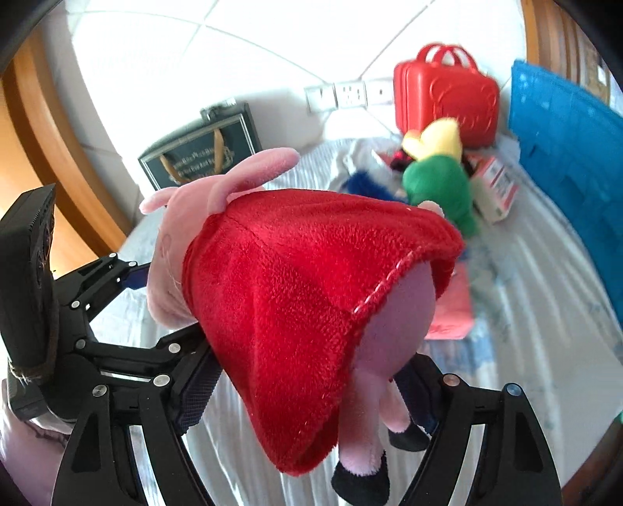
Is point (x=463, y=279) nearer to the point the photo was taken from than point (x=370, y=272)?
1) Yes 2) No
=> 2
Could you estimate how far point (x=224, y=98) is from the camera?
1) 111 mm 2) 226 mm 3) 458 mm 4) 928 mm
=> 3
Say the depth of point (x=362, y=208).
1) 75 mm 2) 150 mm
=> 1
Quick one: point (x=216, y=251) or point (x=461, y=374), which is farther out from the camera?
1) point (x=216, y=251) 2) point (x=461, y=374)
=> 2
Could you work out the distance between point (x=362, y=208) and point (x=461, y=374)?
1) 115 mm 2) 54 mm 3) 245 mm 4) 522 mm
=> 3
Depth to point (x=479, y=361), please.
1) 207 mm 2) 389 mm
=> 1
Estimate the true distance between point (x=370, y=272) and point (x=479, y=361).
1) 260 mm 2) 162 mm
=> 1
